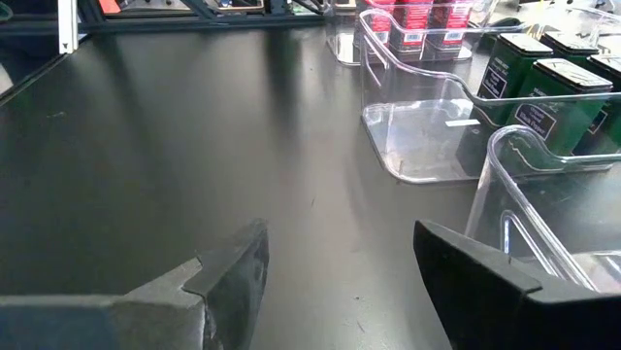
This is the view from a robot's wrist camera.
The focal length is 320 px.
[INFO] sideways move to the green pepper tin at (559, 121) (centimetres): right: 19.8
[INFO] fingers-to-green pepper tin at (559, 121) vertical offset, tool frame (centimetres): up: 0.7
[INFO] forward gripper travel left to the green pepper tin at (559, 121) (centimetres): 17.0
